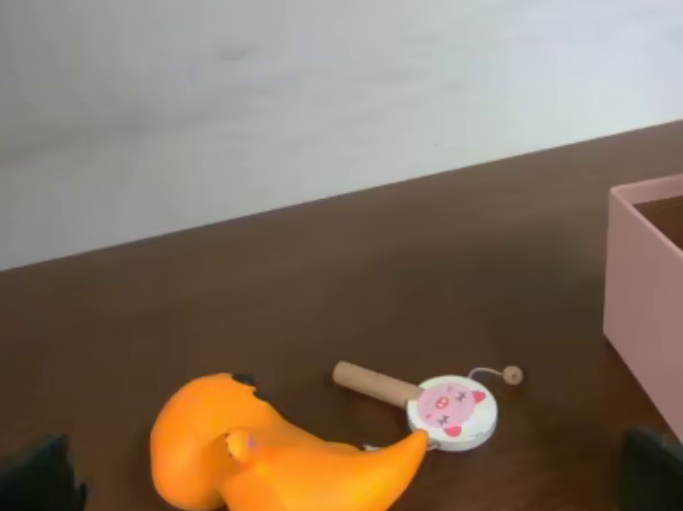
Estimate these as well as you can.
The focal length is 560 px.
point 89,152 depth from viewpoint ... 0.584 m
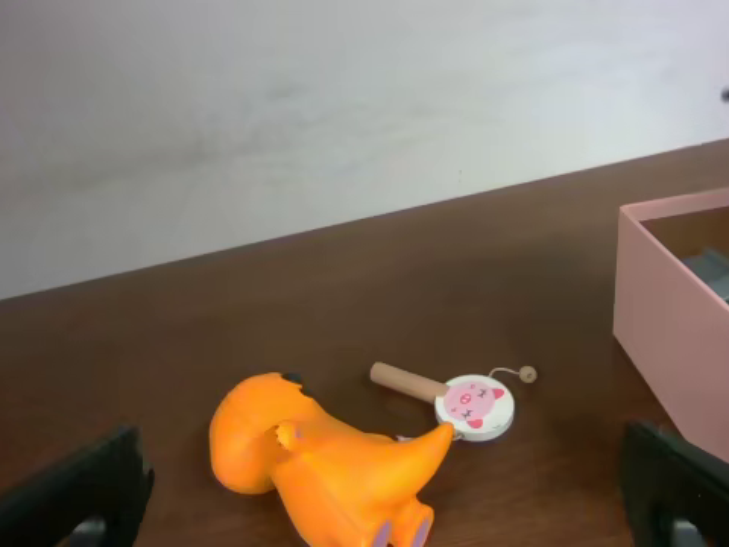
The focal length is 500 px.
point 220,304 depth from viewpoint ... 0.516 m
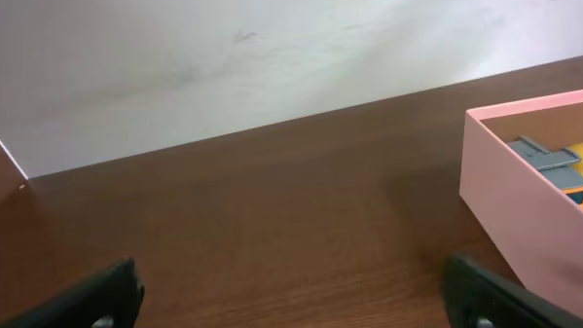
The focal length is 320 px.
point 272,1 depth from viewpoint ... 0.524 m
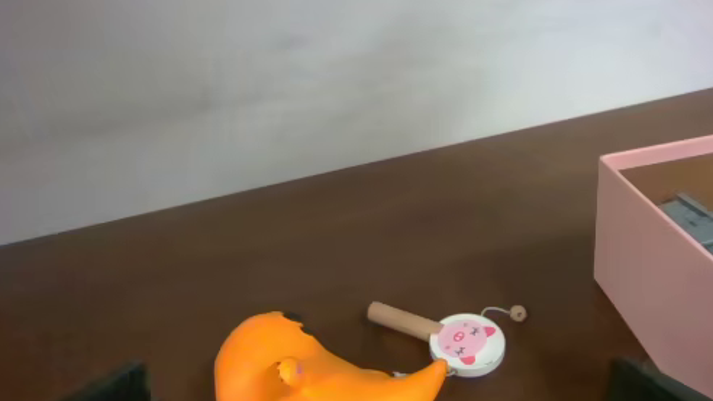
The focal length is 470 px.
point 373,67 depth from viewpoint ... 0.578 m
